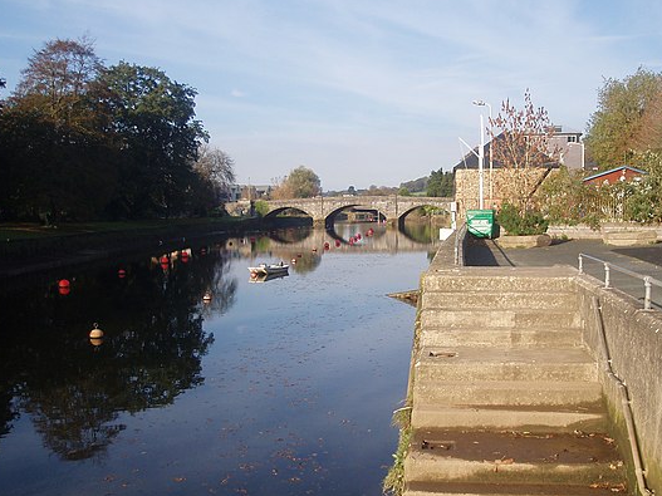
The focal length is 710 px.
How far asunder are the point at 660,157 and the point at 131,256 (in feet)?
126

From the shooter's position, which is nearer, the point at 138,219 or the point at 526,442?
the point at 526,442

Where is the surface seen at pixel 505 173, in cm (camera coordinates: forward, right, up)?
(4571, 1129, 479)

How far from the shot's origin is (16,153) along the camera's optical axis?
148 feet

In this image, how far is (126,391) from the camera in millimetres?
17113

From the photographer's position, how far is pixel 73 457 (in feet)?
42.2

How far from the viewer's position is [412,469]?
837 cm

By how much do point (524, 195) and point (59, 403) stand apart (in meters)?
32.8

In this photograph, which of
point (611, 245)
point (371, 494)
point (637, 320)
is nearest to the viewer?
point (637, 320)

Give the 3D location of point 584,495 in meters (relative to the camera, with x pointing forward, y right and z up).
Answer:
(7.91, 2.86, -2.79)

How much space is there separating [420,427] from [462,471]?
1044mm

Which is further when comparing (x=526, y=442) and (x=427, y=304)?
(x=427, y=304)

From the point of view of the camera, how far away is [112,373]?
18.7 m

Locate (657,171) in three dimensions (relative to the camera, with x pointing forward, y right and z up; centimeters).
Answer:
(2992, 1387, 325)

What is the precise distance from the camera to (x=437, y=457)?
8435 mm

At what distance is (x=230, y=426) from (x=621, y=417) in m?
7.96

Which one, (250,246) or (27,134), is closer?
(27,134)

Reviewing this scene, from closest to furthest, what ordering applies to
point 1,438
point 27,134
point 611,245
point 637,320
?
point 637,320 < point 1,438 < point 611,245 < point 27,134

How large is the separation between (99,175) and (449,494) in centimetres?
4754

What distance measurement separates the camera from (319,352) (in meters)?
20.2

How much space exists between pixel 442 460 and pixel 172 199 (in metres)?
68.5

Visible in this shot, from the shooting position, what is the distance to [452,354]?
1043 centimetres

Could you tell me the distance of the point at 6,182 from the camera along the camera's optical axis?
46.9 meters
